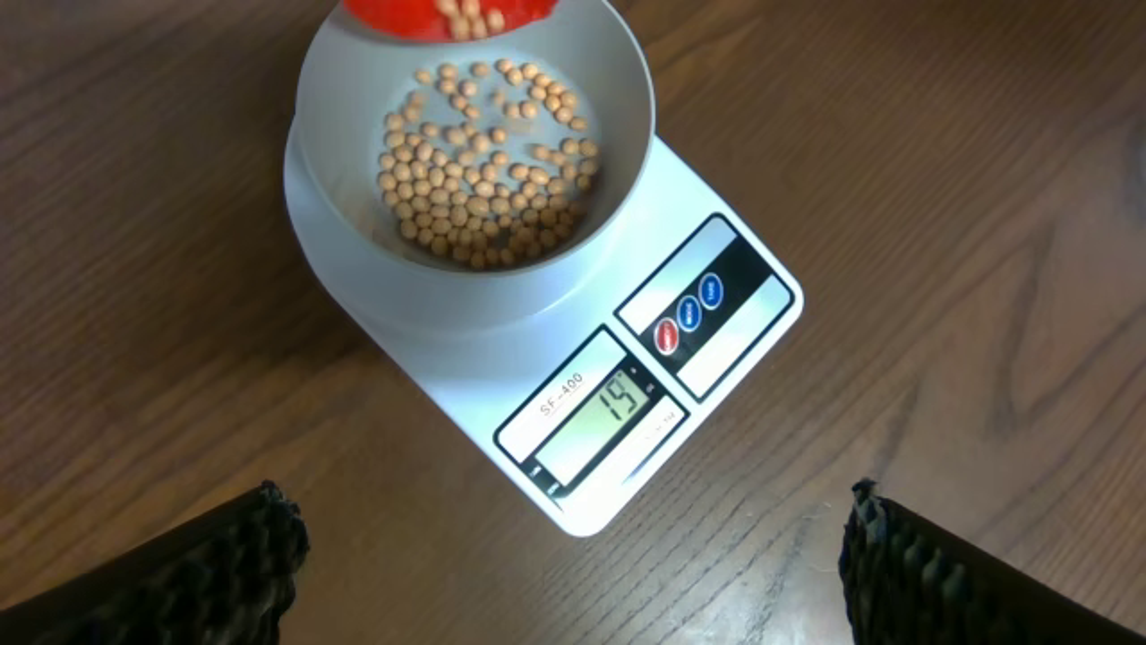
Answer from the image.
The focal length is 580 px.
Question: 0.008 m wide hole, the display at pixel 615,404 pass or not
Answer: No

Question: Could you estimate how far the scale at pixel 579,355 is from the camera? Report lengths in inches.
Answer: 9.8 in

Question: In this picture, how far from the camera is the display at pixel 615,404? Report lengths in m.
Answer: 0.249 m

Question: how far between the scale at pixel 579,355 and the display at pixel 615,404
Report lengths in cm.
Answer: 2.6 cm

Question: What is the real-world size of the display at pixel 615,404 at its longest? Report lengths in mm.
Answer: 51 mm

